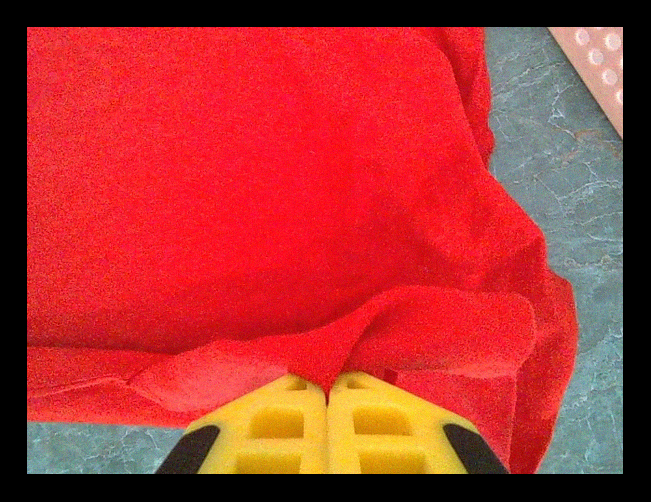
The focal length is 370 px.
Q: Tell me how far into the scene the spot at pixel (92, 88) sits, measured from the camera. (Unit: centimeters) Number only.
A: 24.7
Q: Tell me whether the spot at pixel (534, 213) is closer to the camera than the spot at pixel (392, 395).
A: No.
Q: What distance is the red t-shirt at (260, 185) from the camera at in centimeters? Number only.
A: 23.7
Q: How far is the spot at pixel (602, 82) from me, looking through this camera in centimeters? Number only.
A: 22.1
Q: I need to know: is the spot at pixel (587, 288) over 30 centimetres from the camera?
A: No.
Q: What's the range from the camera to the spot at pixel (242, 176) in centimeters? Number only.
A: 23.8
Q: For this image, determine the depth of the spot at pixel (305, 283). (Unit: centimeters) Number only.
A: 22.9
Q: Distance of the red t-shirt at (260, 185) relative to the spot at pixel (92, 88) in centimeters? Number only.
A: 13.7
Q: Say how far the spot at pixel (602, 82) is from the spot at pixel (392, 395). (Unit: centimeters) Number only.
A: 25.1
